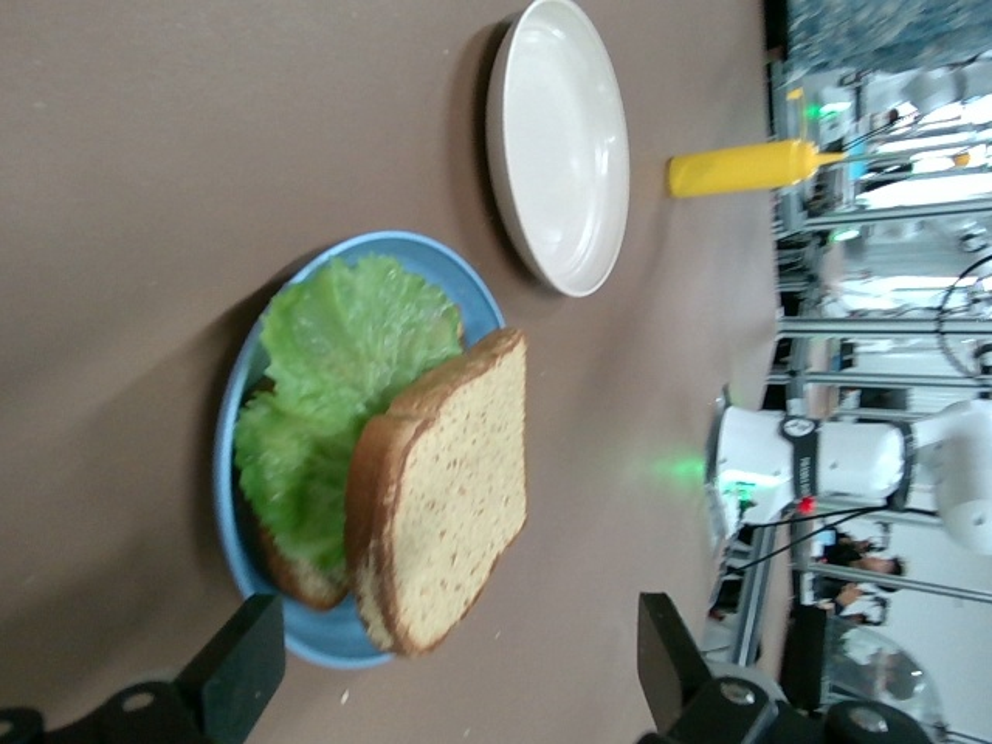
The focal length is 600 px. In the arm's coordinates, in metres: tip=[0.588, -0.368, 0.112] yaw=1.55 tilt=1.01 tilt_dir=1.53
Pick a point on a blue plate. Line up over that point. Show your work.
Blue plate: pixel (329, 639)
Going straight down, the gripper lands at: (237, 537)
Offset right in the picture: about 0.041 m
Offset up in the picture: about -0.060 m
Picture right, in the arm's axes = (cos(yaw), sin(yaw)) = (cos(1.55), sin(1.55)) = (0.021, 1.000)
Picture up, in the arm's axes = (-sin(yaw), cos(yaw)) = (-1.000, 0.021)
Move = offset right * picture right + offset up * picture up = 0.041 * (0.021, 1.000) + (-0.060) * (-1.000, 0.021) = (0.061, 0.040) m
Goal = tip + move = (0.588, -0.368) + (0.061, 0.040) = (0.649, -0.328) m
Length of the move = sqrt(0.061^2 + 0.040^2) = 0.073 m
Already lined up (within 0.02 m)? 0.073 >= 0.02, so no
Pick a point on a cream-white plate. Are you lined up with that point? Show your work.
Cream-white plate: pixel (555, 124)
Going straight down, the gripper lands at: (237, 537)
Offset right in the picture: about 0.288 m
Offset up in the picture: about 0.221 m
Picture right, in the arm's axes = (cos(yaw), sin(yaw)) = (cos(1.55), sin(1.55)) = (0.021, 1.000)
Picture up, in the arm's axes = (-sin(yaw), cos(yaw)) = (-1.000, 0.021)
Move = offset right * picture right + offset up * picture up = 0.288 * (0.021, 1.000) + 0.221 * (-1.000, 0.021) = (-0.215, 0.293) m
Goal = tip + move = (0.588, -0.368) + (-0.215, 0.293) = (0.373, -0.075) m
Length of the move = sqrt((-0.215)^2 + 0.293^2) = 0.363 m
Lined up (within 0.02 m)? 0.363 >= 0.02, so no
